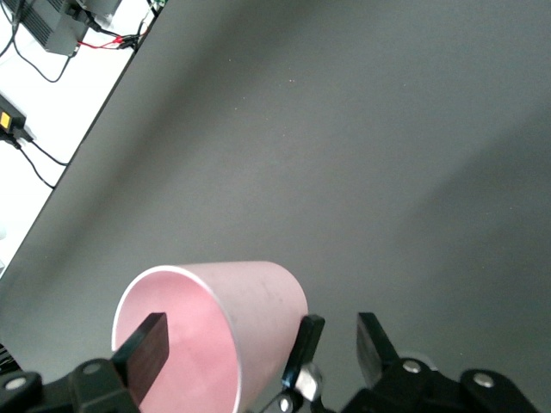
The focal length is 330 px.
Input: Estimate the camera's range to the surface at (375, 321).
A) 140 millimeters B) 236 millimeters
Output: A
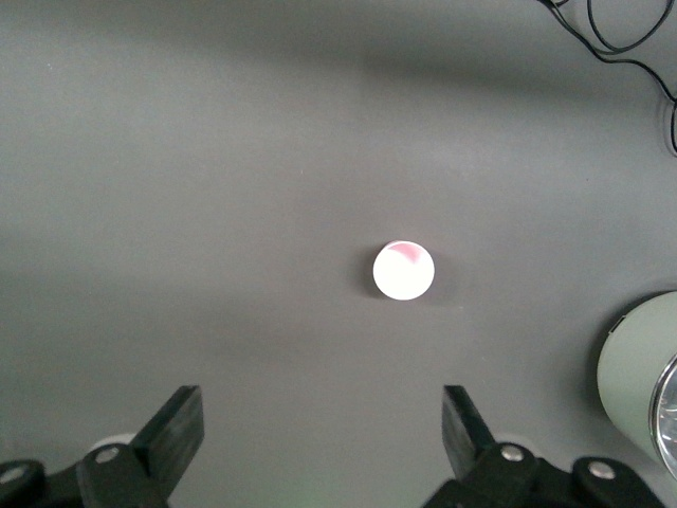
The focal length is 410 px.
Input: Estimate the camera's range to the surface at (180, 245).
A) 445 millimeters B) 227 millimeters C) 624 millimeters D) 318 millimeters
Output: C
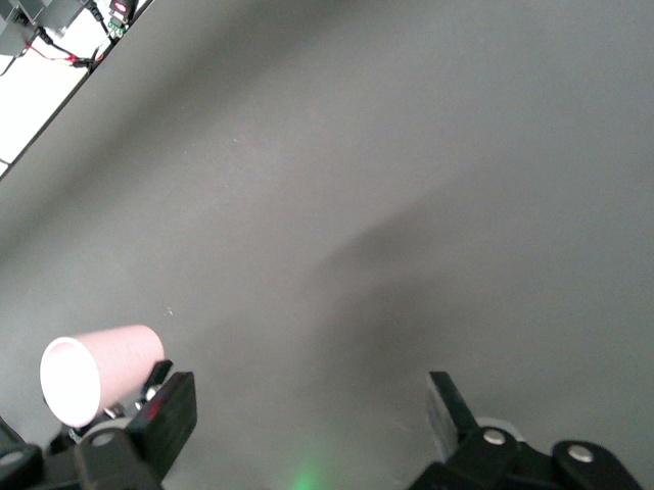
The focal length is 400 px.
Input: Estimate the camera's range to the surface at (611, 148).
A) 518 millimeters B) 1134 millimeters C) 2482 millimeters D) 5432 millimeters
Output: A
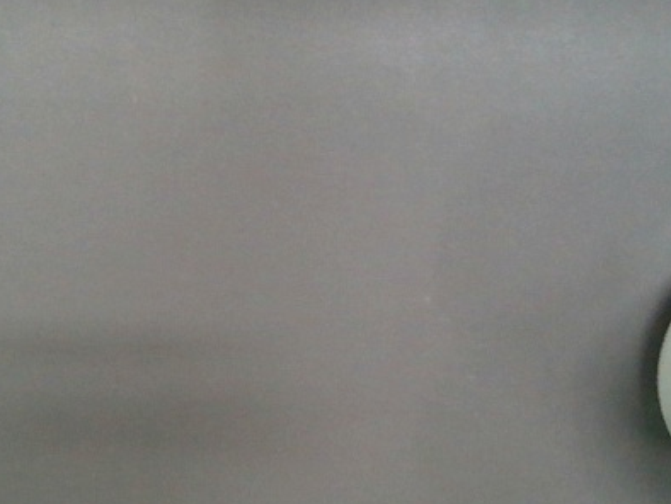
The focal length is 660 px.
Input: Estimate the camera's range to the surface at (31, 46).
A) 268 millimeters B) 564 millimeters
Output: B
